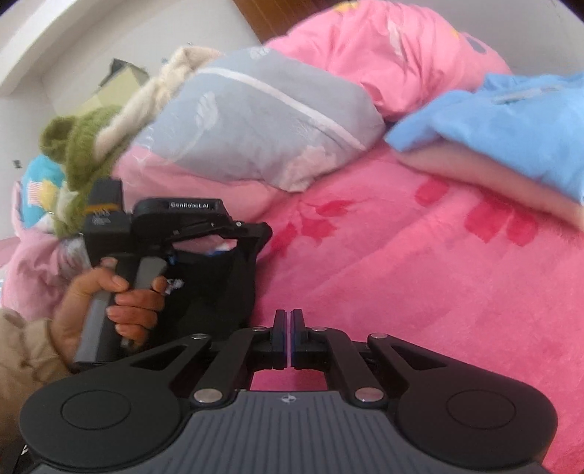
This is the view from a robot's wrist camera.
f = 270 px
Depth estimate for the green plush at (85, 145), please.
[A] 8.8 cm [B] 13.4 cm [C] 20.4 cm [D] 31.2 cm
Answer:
D
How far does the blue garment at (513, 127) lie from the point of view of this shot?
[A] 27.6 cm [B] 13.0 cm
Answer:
B
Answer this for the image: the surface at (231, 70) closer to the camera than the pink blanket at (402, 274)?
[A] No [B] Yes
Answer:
A
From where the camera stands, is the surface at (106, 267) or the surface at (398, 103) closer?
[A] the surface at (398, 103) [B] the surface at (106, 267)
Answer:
B
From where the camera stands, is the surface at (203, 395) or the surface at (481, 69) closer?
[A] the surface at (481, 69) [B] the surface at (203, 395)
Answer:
B
